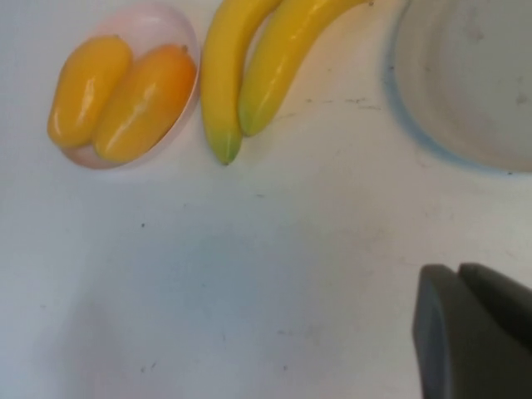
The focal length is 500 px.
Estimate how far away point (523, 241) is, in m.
0.324
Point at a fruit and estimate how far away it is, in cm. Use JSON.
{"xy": [96, 66], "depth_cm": 47.2}
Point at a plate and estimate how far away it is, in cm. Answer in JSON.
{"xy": [464, 50], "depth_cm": 37.2}
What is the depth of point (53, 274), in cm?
50.5
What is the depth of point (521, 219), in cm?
32.8
